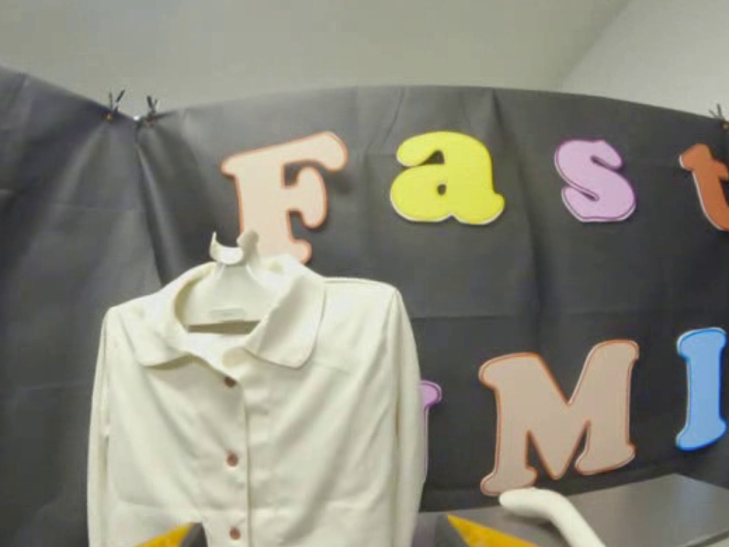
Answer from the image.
distance from camera to the garment steamer at (559,522) (millimeters): 495
the spot at pixel (34,356) depth (millimeters): 646
the grey counter at (665,518) z distance from camera (millimeters): 460
the spot at pixel (589,473) depth value (millimeters): 767
camera depth of the cream blouse at (257,468) (millimeters): 435
the spot at pixel (148,460) observed depth (millimeters): 455
viewer distance to the spot at pixel (13,107) (millimeters): 687
